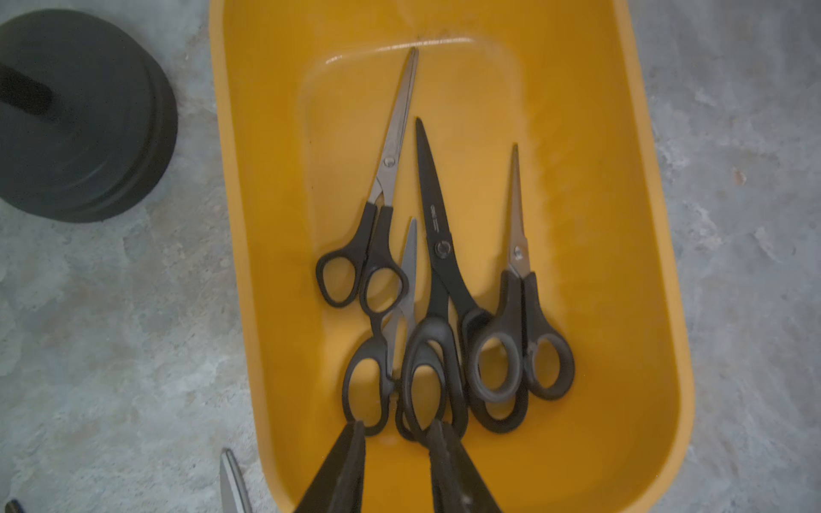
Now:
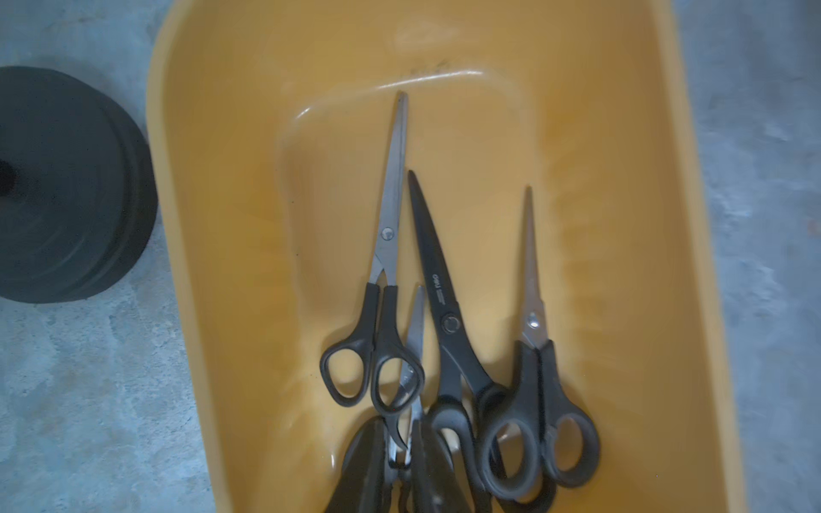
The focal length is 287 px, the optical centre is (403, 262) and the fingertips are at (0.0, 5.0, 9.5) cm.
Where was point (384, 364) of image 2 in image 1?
[374, 273]
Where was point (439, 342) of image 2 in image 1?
[431, 270]
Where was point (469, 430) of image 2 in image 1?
[454, 344]
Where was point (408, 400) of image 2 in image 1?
[395, 305]
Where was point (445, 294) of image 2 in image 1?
[440, 224]
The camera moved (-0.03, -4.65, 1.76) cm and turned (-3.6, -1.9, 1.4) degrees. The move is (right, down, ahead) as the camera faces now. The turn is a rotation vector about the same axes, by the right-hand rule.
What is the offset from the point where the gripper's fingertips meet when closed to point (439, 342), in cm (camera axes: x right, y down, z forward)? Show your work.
Same point in image 1: (431, 270)
Lens distortion: small
With the camera's turn undone = (431, 270) rotated by (3.6, 1.9, -1.4) degrees = (441, 251)
Disparity in y = 251 - 342 = -91 px
Pixels from centre = 251 - 262 = -11 px
Depth = (focal length * move down - pixels from centre * move ahead) / disparity = (287 * (-4.65) - (-11) * 1.76) / (-91) = (-1334.55 - (-19.36)) / (-91) = -1315.19 / (-91) = 14.5 cm
Right of the camera ~ 1.8 cm
Down from the camera ~ 3.8 cm
From the fingertips = (right, down, depth) - fingertips = (1.8, 3.8, 14.5) - (0.0, 5.0, 9.5) = (1.8, -1.2, 5.0) cm
Between the fingers? no
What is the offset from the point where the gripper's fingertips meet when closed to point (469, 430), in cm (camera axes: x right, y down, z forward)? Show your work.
Same point in image 1: (454, 344)
Lens distortion: small
With the camera's turn undone = (454, 344) rotated by (3.6, 1.9, -1.4) degrees = (465, 324)
Disparity in y = 324 - 430 = -106 px
Pixels from centre = 324 - 262 = 62 px
Depth = (focal length * move down - pixels from centre * move ahead) / disparity = (287 * (-4.65) - 62 * 1.76) / (-106) = (-1334.55 - 109.12) / (-106) = -1443.67 / (-106) = 13.6 cm
Right of the camera ~ 3.2 cm
Down from the camera ~ 7.4 cm
From the fingertips = (right, down, depth) - fingertips = (3.2, 7.4, 13.6) - (0.0, 5.0, 9.5) = (3.2, 2.4, 4.1) cm
Between the fingers? no
